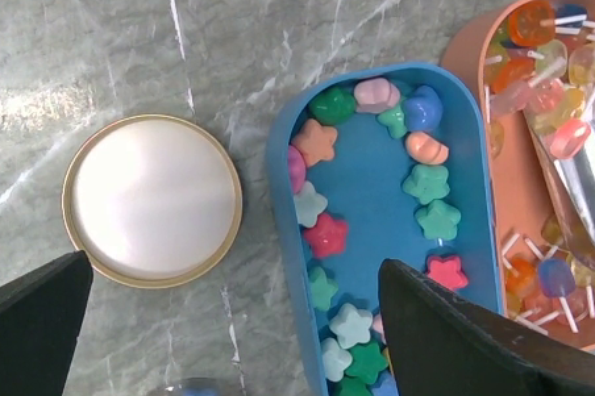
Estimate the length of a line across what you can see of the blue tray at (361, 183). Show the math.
Actual size ≈ 10.5 cm
Edges: (286, 276), (494, 240)
Size in pixels = √((494 - 286)² + (276 - 240)²) = 211 px
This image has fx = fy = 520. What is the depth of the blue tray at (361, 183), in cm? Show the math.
Distance = focal length × actual size / size in pixels = 520 × 10.5 / 211 = 25.9 cm
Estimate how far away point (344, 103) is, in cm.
24.8
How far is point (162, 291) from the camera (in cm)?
26.7
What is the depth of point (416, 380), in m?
0.11
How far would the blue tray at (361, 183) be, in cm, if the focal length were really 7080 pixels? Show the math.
Distance = focal length × actual size / size in pixels = 7080 × 10.5 / 211 = 352.3 cm
